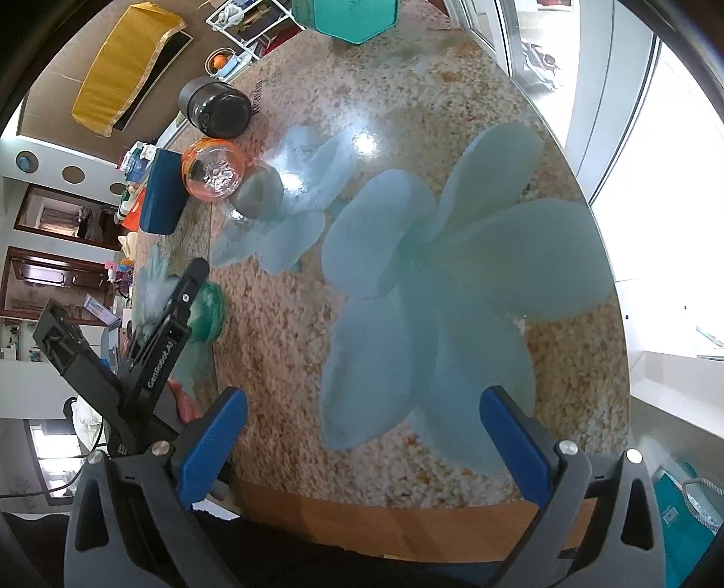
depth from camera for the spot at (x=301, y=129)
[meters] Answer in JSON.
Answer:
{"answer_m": 0.218}
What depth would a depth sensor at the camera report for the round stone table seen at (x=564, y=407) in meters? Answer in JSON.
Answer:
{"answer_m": 0.115}
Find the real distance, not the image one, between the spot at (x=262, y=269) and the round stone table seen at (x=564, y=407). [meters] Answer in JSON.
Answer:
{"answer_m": 0.235}
